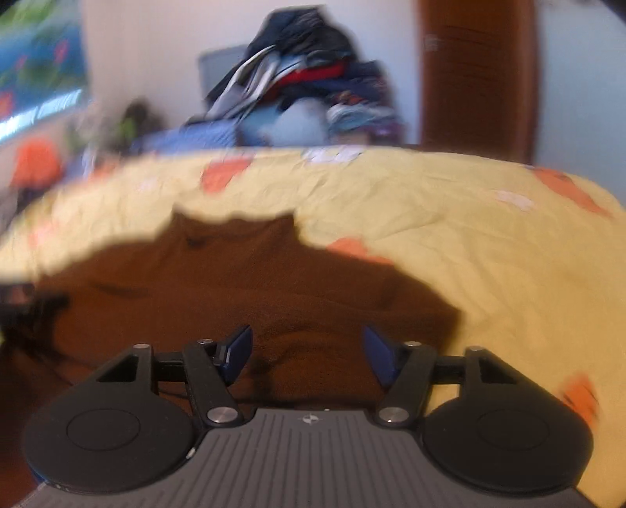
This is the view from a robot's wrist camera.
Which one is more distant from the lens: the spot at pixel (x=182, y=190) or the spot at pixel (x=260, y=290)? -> spot at pixel (x=182, y=190)
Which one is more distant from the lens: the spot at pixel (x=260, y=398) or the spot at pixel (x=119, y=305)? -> spot at pixel (x=119, y=305)
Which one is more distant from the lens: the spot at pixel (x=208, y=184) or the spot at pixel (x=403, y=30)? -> spot at pixel (x=403, y=30)
